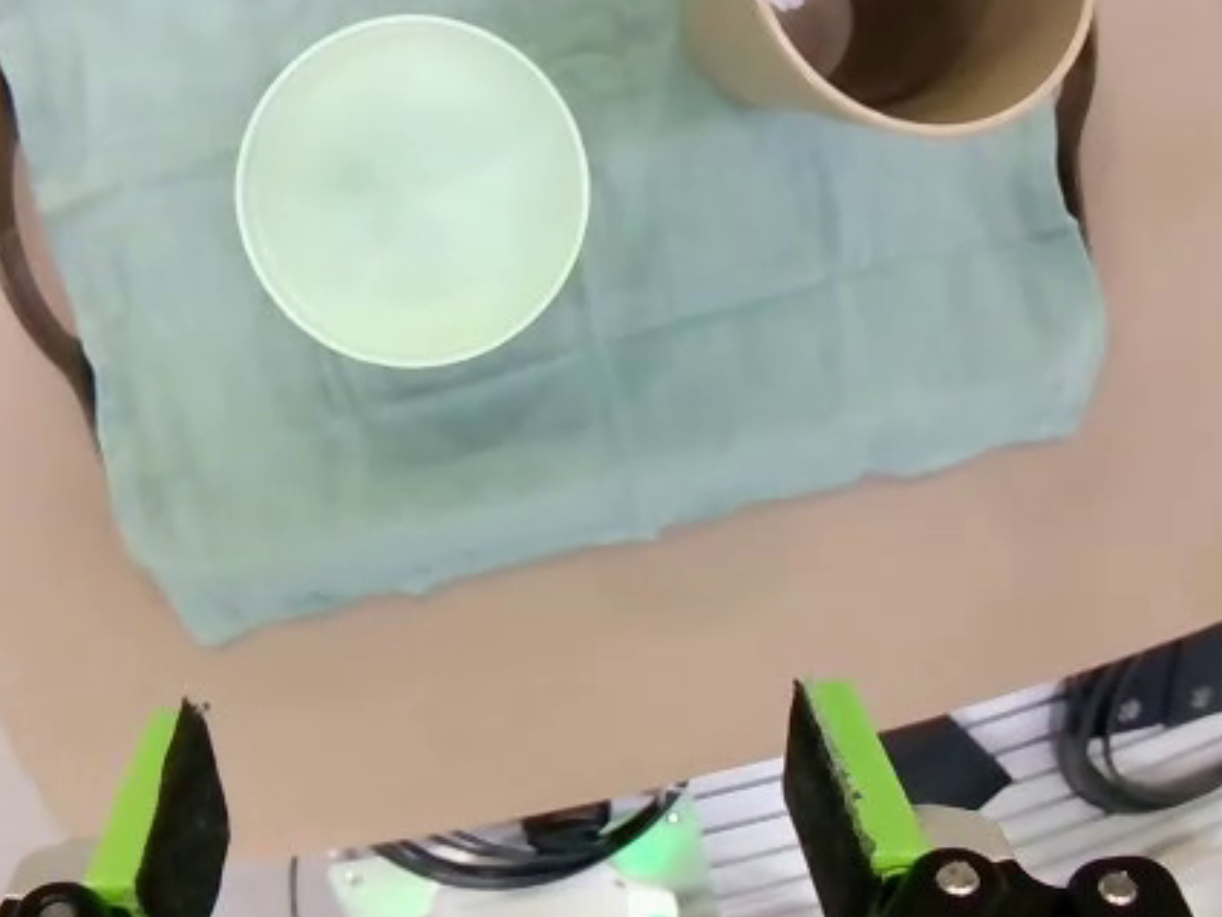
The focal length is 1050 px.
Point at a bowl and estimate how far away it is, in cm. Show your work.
Position in the image: (413, 174)
Edges: (413, 15), (413, 367)
Size in pixels = 367 - 15 = 352 px
Actual size ≈ 11.6 cm
Distance = focal length × actual size / size in pixels = 1050 × 11.6 / 352 = 34.6 cm
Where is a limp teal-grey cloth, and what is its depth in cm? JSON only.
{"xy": [811, 304], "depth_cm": 39.1}
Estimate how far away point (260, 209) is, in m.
0.34
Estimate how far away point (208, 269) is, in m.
0.38
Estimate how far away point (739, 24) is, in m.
0.25
